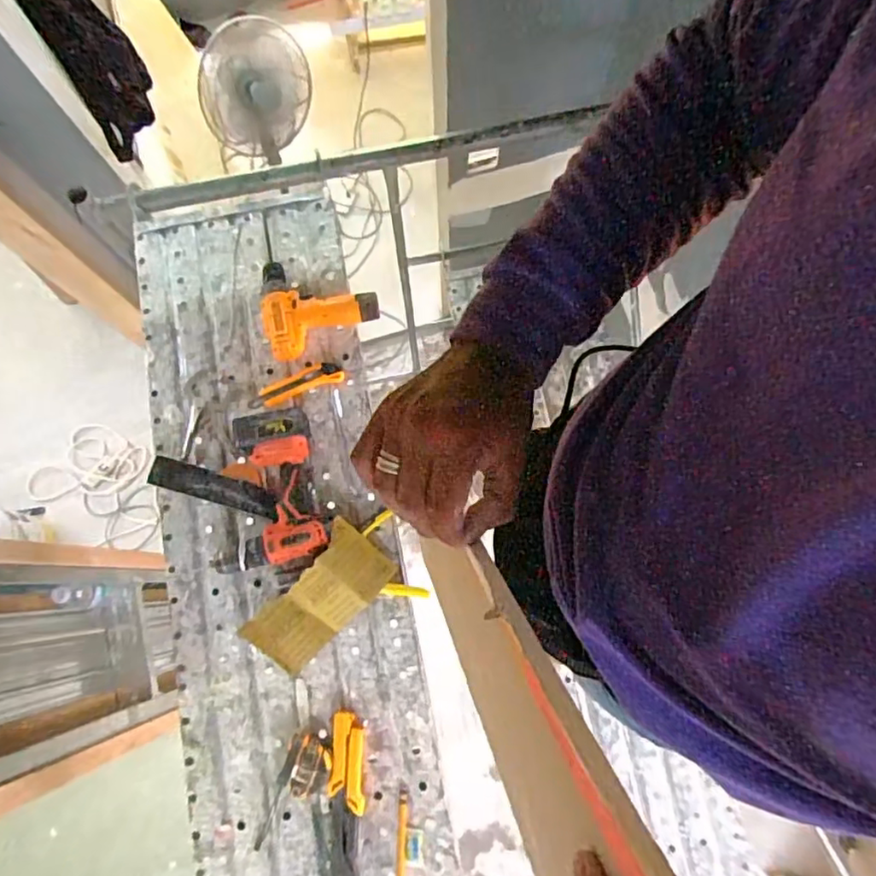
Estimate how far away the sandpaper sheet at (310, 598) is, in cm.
94.2
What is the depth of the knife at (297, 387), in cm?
104.5
